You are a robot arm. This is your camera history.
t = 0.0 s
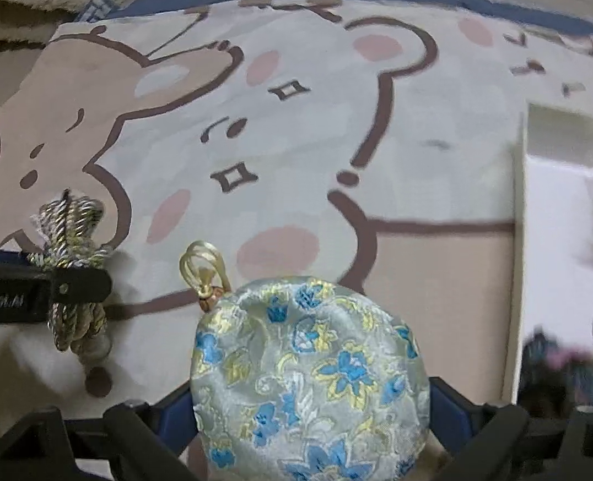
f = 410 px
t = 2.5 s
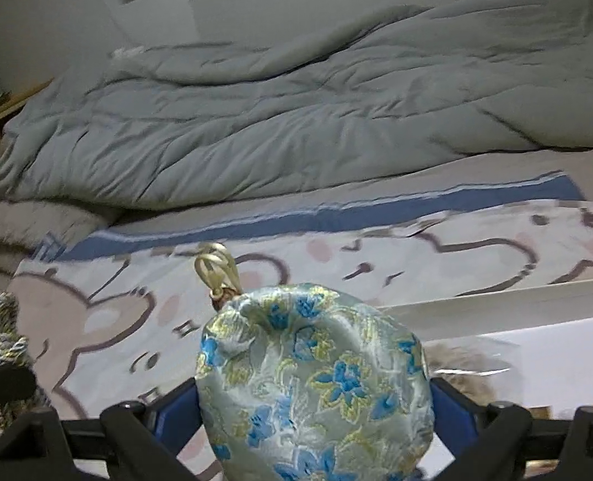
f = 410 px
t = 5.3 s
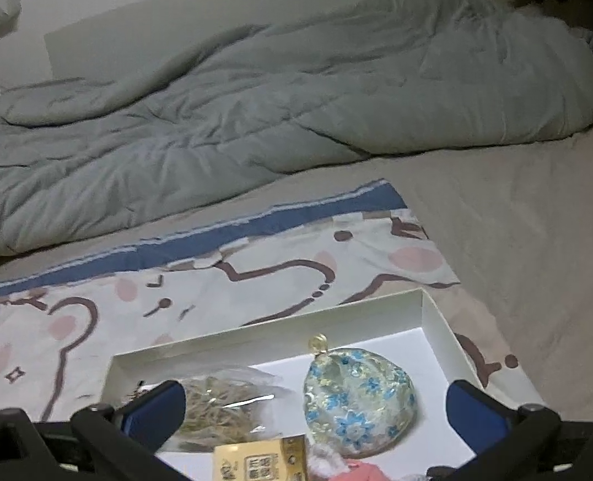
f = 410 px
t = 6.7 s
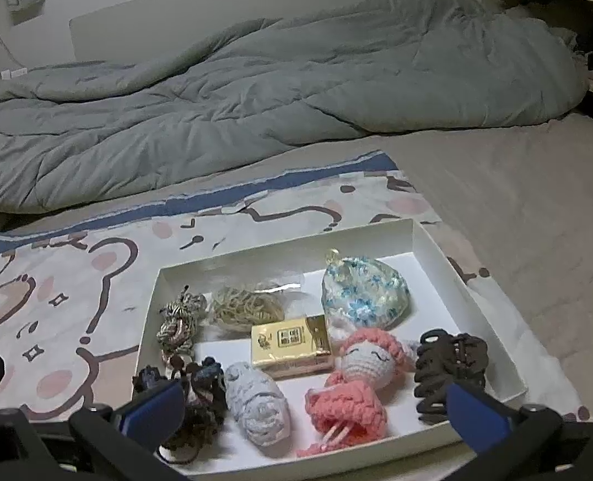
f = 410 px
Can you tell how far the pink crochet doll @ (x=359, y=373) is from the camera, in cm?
31.7 cm or so.
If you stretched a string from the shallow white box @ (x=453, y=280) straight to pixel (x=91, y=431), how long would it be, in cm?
~38.1 cm
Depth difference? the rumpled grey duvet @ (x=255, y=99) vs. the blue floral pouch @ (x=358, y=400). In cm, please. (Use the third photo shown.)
The gap is 45.2 cm.
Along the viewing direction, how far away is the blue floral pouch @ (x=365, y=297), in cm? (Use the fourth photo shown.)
Maybe 41.2 cm.
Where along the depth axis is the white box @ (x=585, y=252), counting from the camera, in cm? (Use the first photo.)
I'd say 21.0 cm.
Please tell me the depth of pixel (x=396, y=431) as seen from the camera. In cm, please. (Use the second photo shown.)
10.7 cm or so.
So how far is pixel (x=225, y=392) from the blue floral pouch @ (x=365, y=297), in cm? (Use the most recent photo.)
~17.0 cm
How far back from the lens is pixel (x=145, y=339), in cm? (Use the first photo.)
23.7 cm.
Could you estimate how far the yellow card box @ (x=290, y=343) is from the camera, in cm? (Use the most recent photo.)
Maybe 37.1 cm.
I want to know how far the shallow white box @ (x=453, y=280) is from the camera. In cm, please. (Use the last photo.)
It's 39.4 cm away.
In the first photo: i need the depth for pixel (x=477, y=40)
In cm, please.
Roughly 33.5 cm from the viewpoint.
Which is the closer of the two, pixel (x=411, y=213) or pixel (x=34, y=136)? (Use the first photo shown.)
The nearer one is pixel (x=411, y=213).
